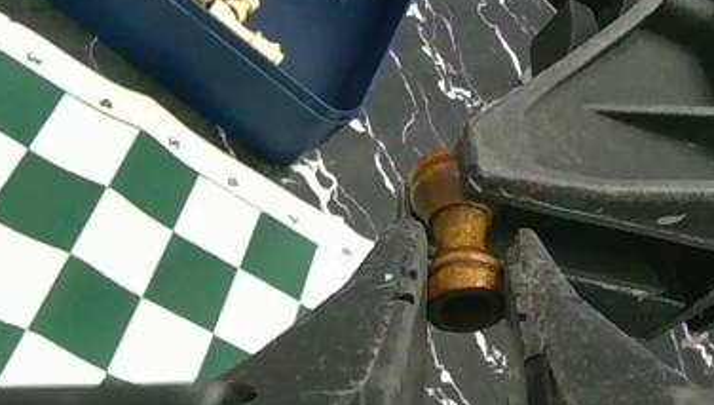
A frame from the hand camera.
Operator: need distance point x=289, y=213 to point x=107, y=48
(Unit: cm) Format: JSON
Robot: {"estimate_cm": 12.4}
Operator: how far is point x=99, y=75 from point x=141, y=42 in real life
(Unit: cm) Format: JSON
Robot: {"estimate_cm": 2.5}
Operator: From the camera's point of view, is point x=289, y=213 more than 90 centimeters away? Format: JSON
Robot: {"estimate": false}
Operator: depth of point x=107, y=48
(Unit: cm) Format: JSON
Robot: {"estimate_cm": 43.0}
